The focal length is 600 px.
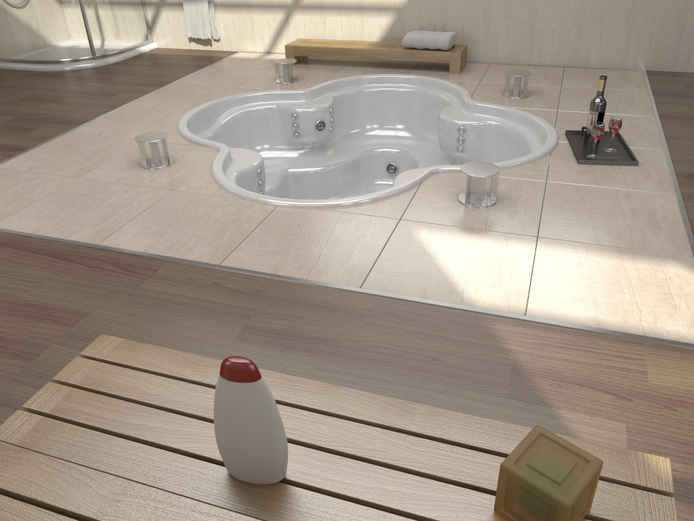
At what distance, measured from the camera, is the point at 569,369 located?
153cm

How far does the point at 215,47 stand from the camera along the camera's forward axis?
4.93 metres

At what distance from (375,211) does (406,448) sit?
4.26ft

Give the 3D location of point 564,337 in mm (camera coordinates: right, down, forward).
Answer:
(595, 210, 1641)

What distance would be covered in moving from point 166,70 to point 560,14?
2789 mm

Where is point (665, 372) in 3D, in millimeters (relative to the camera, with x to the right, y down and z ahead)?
(800, 280, 1511)

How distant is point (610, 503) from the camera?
104 centimetres

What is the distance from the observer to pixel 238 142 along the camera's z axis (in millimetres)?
3772

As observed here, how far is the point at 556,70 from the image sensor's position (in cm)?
406

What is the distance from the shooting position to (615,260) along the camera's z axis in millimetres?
1969

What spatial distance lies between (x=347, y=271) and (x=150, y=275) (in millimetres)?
651

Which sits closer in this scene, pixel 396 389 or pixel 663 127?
pixel 396 389

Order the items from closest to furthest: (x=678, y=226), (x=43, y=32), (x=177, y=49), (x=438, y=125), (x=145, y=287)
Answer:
(x=145, y=287) → (x=678, y=226) → (x=438, y=125) → (x=43, y=32) → (x=177, y=49)

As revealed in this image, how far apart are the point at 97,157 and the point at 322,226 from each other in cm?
138

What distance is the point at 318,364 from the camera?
1.58 m

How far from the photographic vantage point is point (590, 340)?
163 centimetres

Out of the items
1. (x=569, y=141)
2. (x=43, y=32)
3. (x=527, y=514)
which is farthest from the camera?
(x=43, y=32)

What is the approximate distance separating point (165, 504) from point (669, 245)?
1813 mm

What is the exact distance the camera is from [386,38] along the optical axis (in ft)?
14.6

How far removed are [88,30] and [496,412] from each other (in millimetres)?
4341

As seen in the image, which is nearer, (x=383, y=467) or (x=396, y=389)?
(x=383, y=467)

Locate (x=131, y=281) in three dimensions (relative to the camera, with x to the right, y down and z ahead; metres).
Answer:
(-0.70, 0.07, 1.95)

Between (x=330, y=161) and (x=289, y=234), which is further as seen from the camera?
(x=330, y=161)
